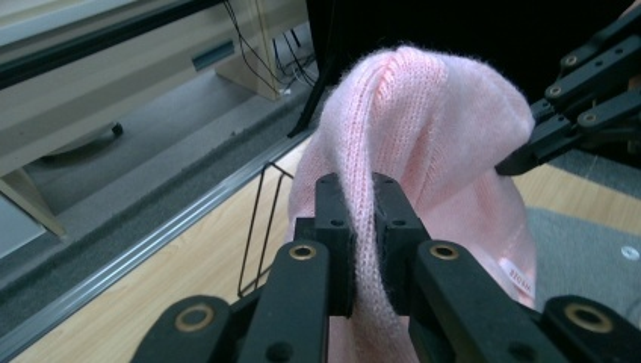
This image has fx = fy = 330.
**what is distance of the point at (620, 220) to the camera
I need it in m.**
Approximately 0.462 m.

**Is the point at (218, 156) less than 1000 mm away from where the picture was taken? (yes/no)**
no

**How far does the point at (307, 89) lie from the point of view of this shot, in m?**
The depth is 1.847 m.

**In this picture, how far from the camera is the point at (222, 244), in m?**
It's roughly 0.491 m from the lens.

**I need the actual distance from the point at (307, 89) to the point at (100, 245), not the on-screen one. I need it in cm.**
~124.0 cm

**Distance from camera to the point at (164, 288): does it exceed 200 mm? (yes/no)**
yes

